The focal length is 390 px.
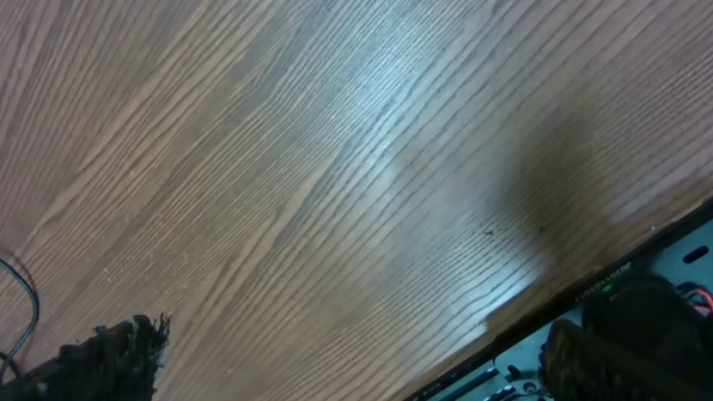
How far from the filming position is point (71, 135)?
1.202ft

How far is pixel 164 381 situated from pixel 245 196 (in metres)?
0.23

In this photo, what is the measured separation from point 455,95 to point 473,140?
0.04m

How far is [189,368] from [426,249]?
0.28m

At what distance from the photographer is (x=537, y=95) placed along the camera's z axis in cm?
27.4

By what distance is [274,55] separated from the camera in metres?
0.31

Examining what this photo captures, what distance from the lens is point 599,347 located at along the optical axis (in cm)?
7.7

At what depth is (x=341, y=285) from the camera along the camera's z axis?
0.34m

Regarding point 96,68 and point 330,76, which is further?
point 96,68

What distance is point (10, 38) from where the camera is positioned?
1.167 feet

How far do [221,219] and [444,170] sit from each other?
201mm

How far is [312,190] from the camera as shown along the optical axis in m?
0.33

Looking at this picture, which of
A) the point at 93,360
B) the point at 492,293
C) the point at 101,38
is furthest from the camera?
the point at 101,38

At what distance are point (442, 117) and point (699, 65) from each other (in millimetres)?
168

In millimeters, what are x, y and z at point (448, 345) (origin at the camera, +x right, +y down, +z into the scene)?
(79, 125, 335)

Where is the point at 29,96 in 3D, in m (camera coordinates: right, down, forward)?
(-0.311, -0.099, 0.366)

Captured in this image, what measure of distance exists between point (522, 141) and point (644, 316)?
0.14m

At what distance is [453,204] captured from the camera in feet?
1.00

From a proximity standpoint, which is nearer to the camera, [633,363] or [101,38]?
[633,363]

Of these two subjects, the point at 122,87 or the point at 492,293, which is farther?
the point at 122,87

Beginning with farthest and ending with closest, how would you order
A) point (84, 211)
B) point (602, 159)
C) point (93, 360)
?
point (84, 211) → point (602, 159) → point (93, 360)

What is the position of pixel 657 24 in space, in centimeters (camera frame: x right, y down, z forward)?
(19.7, -11.5, 25.0)

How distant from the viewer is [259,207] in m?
0.34
